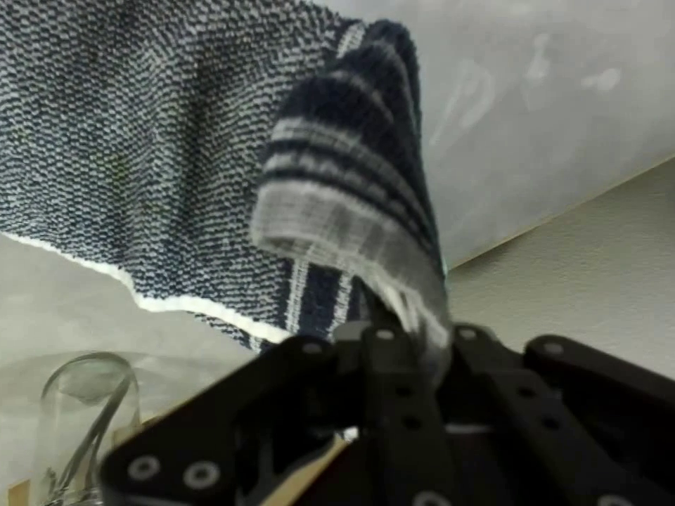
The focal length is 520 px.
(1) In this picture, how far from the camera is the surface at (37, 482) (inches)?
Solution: 15.6 in
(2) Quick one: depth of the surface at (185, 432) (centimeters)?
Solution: 9.1 cm
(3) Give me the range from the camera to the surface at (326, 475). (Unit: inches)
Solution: 3.4 in
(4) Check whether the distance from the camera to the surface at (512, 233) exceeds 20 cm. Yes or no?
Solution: Yes
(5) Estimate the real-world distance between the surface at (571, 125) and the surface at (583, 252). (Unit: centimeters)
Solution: 16.0 cm
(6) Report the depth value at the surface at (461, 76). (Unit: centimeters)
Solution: 37.6 cm
